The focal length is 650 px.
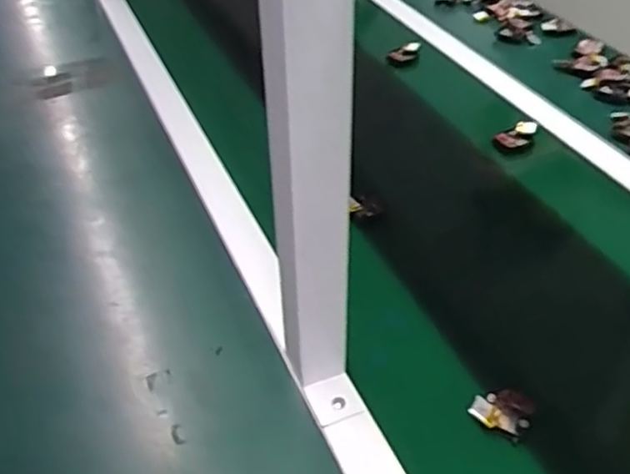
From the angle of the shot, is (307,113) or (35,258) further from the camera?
(35,258)

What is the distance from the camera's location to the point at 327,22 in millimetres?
383

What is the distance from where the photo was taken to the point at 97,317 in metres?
0.599

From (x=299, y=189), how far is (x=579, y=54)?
1.933 feet

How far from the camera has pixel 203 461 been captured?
19.29 inches

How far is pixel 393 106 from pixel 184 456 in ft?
2.480

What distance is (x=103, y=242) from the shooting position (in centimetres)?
68.1

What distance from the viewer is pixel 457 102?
41.49 inches

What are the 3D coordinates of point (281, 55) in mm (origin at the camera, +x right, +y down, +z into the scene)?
(-22, -118, 421)

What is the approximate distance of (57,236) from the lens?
0.678 m

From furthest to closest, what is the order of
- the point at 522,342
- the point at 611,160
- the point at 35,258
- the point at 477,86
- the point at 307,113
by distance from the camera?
the point at 477,86
the point at 522,342
the point at 611,160
the point at 35,258
the point at 307,113

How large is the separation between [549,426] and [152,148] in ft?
2.072

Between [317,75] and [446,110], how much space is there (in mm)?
691

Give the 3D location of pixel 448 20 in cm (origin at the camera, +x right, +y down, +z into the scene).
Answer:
(22.3, -36.0, 107.8)

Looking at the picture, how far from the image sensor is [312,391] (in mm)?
531

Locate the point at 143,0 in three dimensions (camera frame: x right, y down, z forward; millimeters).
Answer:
(-310, -428, 1173)

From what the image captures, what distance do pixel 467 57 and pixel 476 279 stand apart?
1.192 feet

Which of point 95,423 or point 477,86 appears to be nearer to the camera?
point 95,423

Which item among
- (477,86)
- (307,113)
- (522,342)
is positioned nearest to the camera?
(307,113)

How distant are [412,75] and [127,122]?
43.2 cm

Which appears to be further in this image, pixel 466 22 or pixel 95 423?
pixel 466 22

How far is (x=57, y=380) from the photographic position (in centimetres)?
54.9

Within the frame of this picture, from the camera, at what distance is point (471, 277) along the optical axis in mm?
1096
